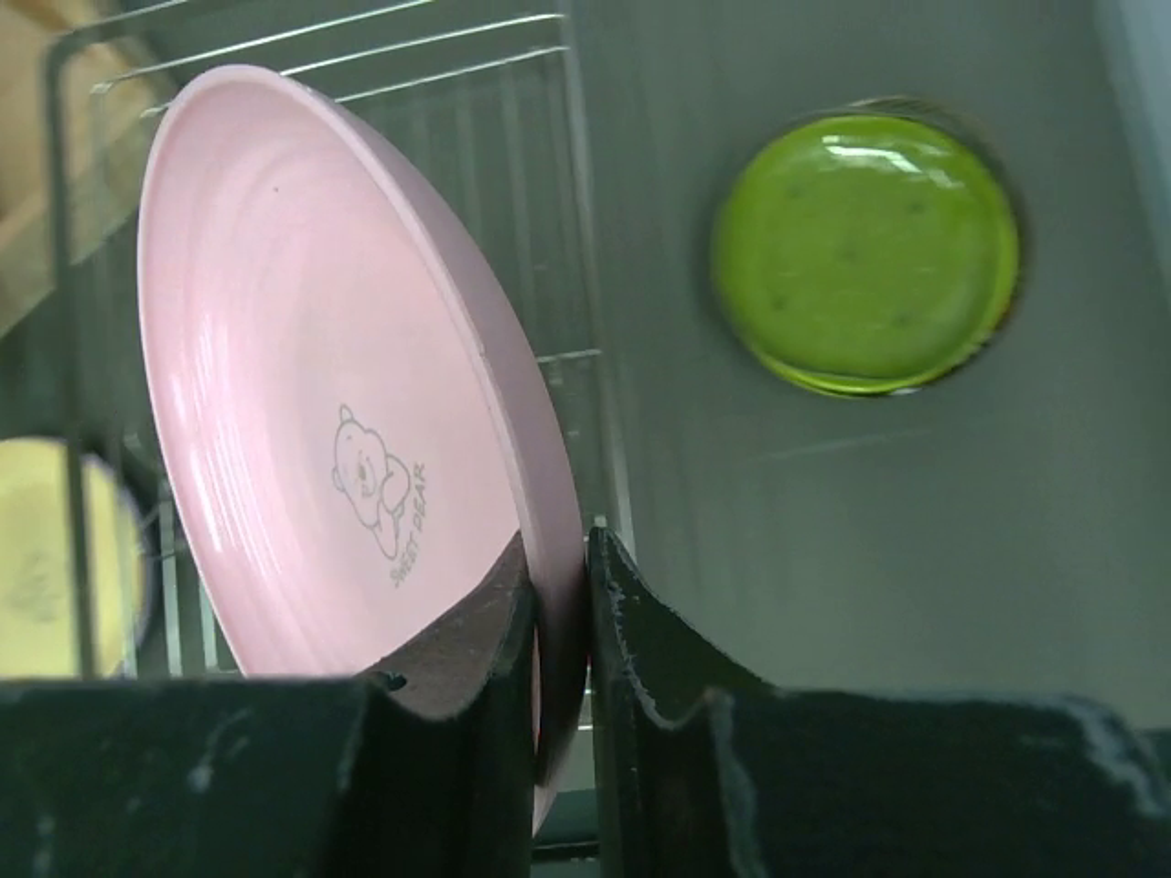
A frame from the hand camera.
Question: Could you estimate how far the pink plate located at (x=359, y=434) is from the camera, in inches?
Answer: Roughly 7.6 inches

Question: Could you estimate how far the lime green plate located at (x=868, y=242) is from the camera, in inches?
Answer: Roughly 15.4 inches

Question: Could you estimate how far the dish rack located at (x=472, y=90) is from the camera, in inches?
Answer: Roughly 18.8 inches

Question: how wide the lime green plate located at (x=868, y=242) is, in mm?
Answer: Roughly 157 millimetres

